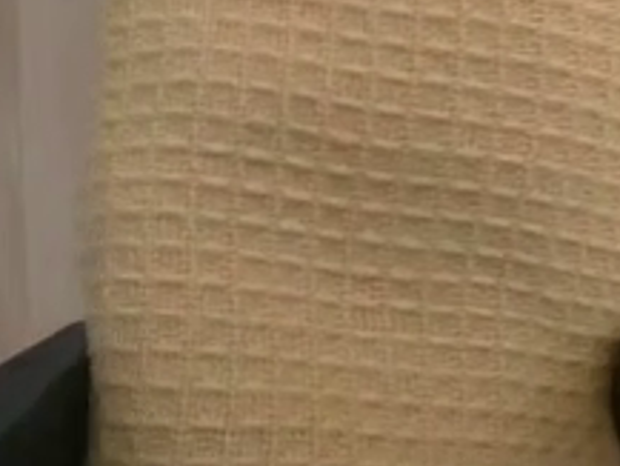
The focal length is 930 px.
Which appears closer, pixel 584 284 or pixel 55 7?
pixel 584 284

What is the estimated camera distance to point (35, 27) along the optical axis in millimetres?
144

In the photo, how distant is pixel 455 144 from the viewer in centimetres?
10.1

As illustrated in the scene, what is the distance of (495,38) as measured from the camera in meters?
0.103

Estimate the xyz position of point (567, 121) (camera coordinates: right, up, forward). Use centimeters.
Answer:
(2.9, 1.3, 10.4)

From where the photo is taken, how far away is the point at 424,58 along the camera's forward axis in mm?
101

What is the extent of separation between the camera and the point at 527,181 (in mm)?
102

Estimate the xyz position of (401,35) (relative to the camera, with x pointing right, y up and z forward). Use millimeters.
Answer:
(10, 22, 101)

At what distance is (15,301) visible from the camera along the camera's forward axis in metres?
0.135

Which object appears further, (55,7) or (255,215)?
(55,7)

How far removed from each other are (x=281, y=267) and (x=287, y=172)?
10mm

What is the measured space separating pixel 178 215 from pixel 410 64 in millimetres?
30

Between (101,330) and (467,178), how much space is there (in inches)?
1.66

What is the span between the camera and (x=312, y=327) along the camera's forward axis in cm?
9.8

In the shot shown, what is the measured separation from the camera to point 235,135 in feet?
0.321

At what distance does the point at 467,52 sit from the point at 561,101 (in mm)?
12

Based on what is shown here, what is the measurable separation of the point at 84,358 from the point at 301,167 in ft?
0.098

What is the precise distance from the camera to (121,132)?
100 mm

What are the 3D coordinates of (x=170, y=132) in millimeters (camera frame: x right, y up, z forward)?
(-15, 11, 98)
